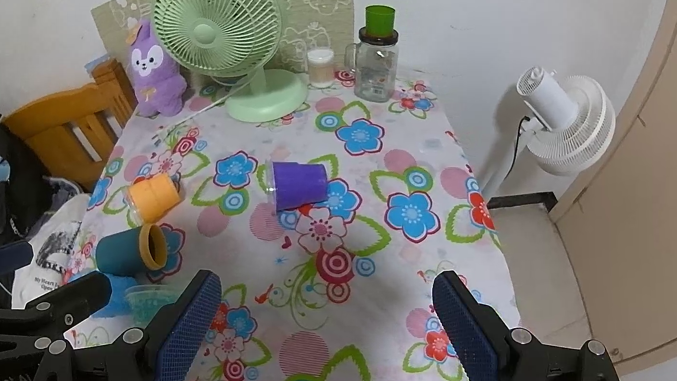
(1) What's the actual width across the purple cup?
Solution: approx. 3 inches
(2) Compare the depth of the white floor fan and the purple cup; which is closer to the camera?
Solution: the purple cup
